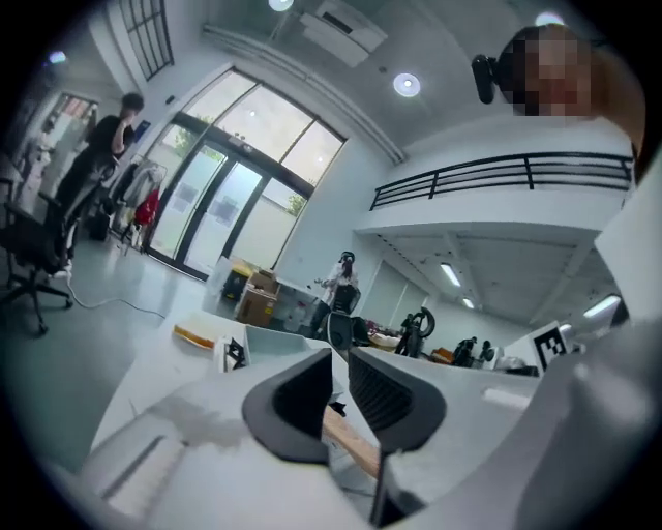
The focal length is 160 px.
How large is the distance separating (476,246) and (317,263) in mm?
3128

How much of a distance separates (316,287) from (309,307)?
599 millimetres

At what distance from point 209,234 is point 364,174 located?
378.7cm

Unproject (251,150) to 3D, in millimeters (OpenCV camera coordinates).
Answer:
(-1684, -2363, 2560)

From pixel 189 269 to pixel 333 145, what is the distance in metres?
4.34

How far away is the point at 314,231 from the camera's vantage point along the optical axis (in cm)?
330.5

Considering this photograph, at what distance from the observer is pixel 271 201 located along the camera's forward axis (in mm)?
3004

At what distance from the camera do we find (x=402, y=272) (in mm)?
4687

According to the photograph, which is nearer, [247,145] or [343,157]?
[247,145]

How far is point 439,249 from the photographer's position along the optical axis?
3.00m

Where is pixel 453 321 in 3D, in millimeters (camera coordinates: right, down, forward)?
(4237, 1988, 4551)

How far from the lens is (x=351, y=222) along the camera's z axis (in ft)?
11.89

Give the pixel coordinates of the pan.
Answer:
(266, 341)

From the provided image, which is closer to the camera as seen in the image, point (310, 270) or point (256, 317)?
point (256, 317)

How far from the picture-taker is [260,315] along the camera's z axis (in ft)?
7.33

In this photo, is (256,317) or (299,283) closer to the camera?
(256,317)

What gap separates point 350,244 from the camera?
145.94 inches

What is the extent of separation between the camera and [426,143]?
2.80 meters
